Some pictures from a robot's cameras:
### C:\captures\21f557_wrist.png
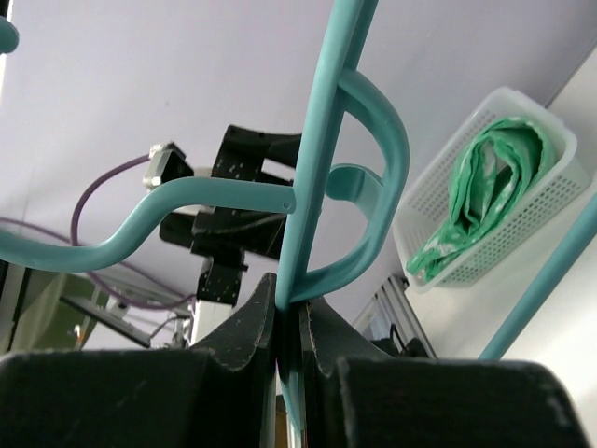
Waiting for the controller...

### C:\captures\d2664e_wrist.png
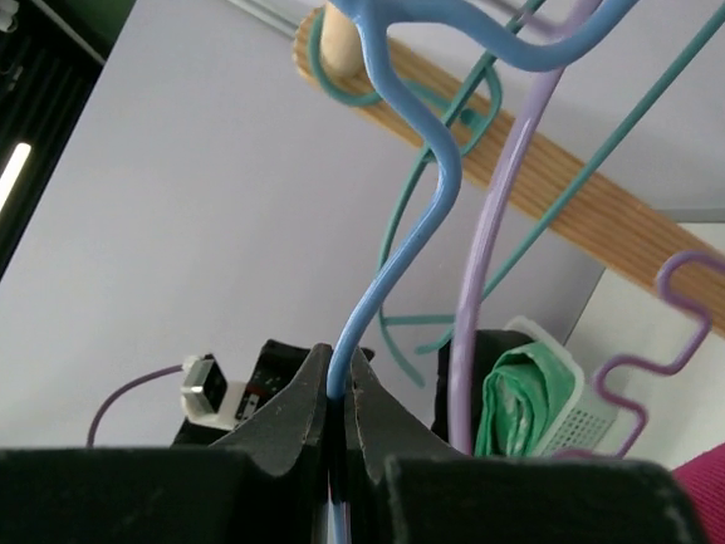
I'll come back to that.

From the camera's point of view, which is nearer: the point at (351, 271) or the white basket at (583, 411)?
The white basket at (583, 411)
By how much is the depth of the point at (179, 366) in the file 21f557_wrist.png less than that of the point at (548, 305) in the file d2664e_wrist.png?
930 mm
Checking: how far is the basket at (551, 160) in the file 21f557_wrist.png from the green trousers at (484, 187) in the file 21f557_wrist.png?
89 mm
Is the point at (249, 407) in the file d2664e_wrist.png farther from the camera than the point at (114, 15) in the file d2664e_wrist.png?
No
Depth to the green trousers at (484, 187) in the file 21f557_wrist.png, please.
539 mm
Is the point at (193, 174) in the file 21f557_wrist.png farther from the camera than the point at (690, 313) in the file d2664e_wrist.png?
Yes
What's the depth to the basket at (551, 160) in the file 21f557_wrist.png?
493 mm
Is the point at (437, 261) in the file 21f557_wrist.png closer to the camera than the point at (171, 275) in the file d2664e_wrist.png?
Yes
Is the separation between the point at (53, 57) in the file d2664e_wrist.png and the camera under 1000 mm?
No
